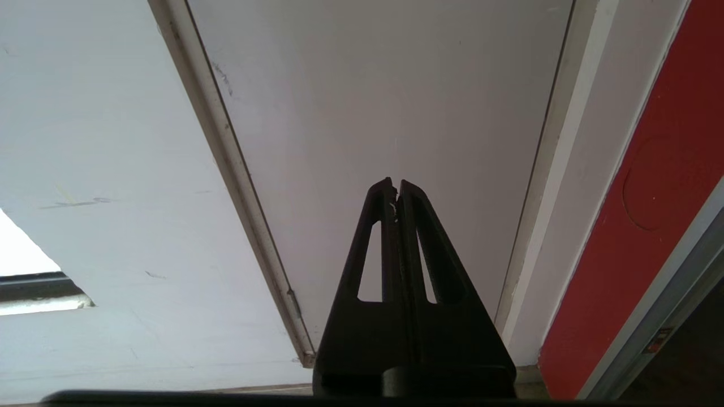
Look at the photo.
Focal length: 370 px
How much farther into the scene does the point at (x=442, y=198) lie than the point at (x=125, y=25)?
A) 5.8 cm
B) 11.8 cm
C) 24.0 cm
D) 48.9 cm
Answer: C
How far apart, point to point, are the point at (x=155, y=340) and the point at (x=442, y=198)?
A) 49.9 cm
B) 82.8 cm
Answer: B
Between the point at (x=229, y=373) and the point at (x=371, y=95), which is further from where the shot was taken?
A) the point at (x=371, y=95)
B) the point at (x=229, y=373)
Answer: B
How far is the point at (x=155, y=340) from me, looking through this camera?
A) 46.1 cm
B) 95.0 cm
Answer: B
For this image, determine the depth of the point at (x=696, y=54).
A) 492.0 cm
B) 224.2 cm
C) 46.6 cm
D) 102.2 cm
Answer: C
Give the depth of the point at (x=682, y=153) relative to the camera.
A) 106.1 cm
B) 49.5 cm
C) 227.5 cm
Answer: B
